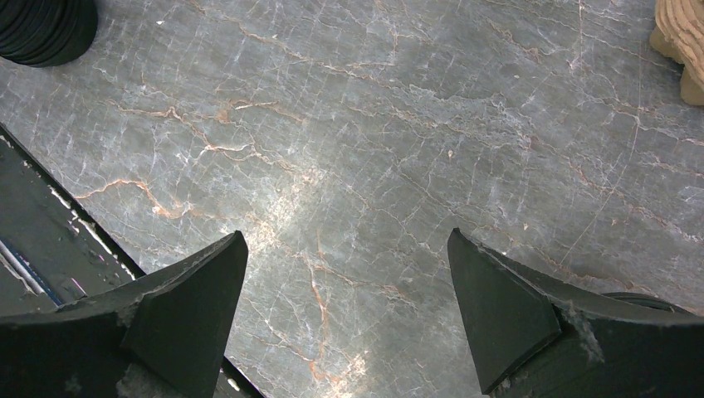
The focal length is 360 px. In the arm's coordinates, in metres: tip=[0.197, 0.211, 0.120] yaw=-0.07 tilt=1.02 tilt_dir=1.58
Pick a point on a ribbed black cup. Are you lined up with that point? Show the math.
Ribbed black cup: pixel (47, 26)
Spot straight below the gripper: (368, 242)
Offset right in the picture ~ -0.243 m
Offset up in the picture ~ 0.165 m
Picture right, in the arm's axes = (cos(yaw), sin(yaw)) = (cos(-0.07), sin(-0.07)) = (0.998, -0.070)
Picture up, in the arm's axes = (-sin(yaw), cos(yaw)) = (0.070, 0.998)
Move = offset right * picture right + offset up * picture up = -0.243 * (0.998, -0.070) + 0.165 * (0.070, 0.998) = (-0.231, 0.182) m
New position = tip + move = (0.197, 0.211) + (-0.231, 0.182) = (-0.034, 0.393) m
Distance to move = sqrt((-0.231)**2 + 0.182**2) = 0.294 m
Lined up (within 0.02 m)? 0.294 >= 0.02, so no
